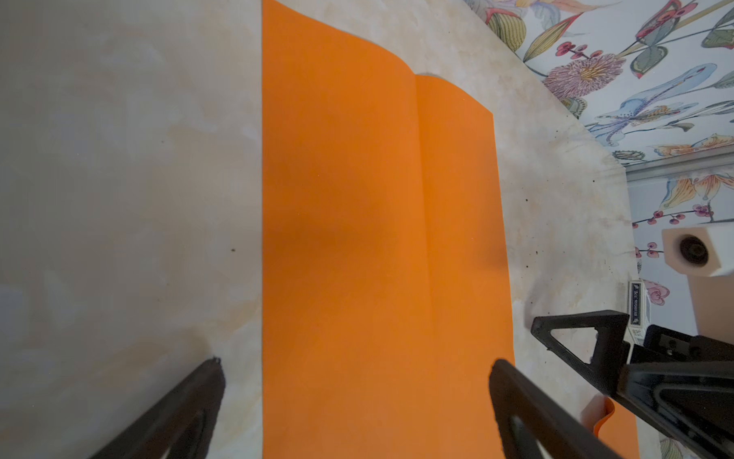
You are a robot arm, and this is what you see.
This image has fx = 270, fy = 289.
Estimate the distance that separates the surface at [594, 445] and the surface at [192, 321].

Roughly 4.5in.

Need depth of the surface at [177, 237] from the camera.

I'd estimate 3.6in.

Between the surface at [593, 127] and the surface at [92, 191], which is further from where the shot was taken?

The surface at [593, 127] is further away.

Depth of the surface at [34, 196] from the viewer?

2.8in or so.

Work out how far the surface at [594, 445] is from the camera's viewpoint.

About 2.5in from the camera.

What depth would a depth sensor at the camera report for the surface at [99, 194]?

Roughly 3.2in from the viewpoint.

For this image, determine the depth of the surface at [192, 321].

Looks like 3.7in.

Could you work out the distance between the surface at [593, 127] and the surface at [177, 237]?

About 24.0in apart.

